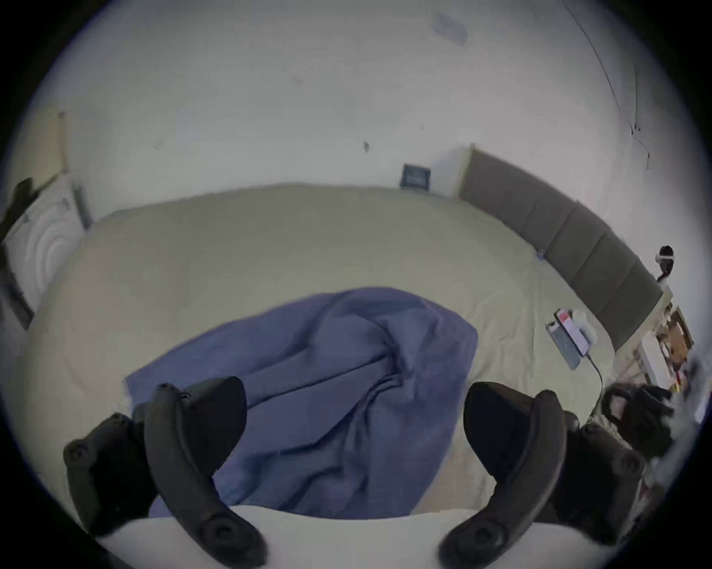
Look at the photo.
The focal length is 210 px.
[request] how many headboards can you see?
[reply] There is one headboard.
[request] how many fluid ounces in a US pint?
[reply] 16 fluid ounces
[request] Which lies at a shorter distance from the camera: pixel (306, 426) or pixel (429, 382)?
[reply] Closer: pixel (306, 426)
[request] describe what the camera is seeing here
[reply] A wide fisheye view of a bed with a pale cover, a rumpled blue cloth lying on it, a grey headboard to the right and dark gripper jaws at the lower left and right.
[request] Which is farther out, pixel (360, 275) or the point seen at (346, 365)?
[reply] Pixel (360, 275) is deeper.
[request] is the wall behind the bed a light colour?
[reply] Yes, the wall is a light, whitish colour.
